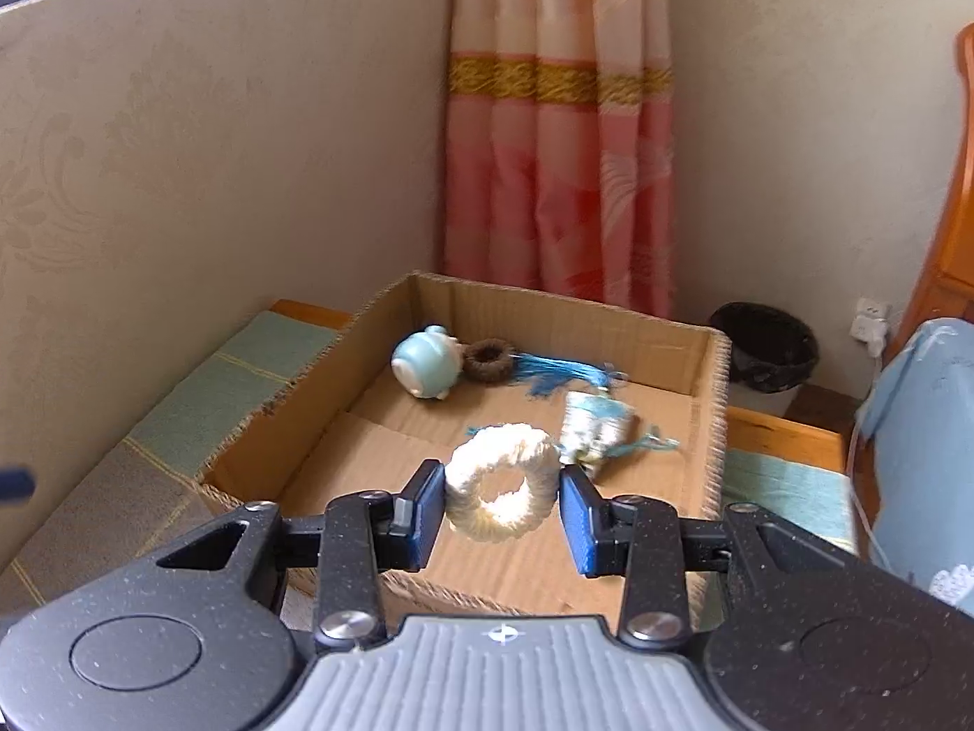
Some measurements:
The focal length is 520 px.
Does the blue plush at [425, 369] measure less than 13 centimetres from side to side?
yep
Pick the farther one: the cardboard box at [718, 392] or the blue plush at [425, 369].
the blue plush
